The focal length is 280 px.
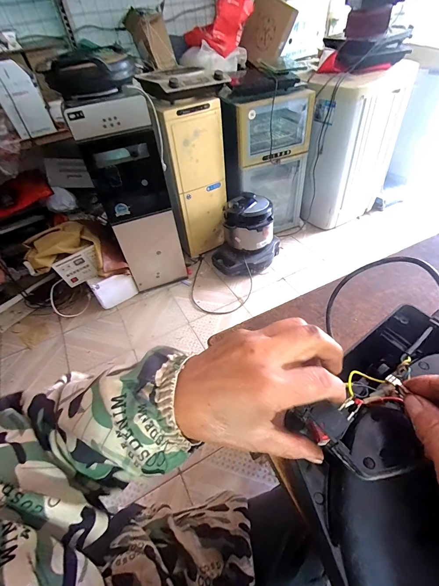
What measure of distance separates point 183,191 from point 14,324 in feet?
3.878

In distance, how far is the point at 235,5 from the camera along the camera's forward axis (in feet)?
4.876

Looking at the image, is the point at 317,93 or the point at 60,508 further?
the point at 317,93

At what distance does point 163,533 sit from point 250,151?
5.105 ft

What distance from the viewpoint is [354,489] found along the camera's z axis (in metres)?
0.213

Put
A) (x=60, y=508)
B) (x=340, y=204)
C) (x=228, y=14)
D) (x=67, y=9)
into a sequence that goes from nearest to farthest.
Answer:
(x=60, y=508) → (x=67, y=9) → (x=228, y=14) → (x=340, y=204)

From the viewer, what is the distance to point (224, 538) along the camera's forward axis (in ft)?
1.555

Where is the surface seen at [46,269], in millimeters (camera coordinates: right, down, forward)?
(-817, -109, 1332)

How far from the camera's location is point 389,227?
2009 millimetres

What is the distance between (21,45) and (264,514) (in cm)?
184.7

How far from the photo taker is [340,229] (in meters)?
1.963

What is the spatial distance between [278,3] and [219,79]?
2.693 feet

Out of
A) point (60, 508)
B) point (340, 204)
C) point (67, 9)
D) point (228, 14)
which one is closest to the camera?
point (60, 508)

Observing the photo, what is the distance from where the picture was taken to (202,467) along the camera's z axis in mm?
1041

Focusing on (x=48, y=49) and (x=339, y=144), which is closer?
(x=48, y=49)

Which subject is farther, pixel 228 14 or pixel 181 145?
pixel 228 14

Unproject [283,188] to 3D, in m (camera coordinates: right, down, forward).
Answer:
(0.437, -0.708, 1.917)

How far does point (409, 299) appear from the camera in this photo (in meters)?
0.440

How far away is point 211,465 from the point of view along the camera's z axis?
1.044 m

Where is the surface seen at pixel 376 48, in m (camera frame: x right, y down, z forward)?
(0.764, -1.191, 1.378)

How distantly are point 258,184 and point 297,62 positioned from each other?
753 millimetres

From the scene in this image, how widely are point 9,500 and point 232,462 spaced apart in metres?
0.958

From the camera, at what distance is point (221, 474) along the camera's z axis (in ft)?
3.368
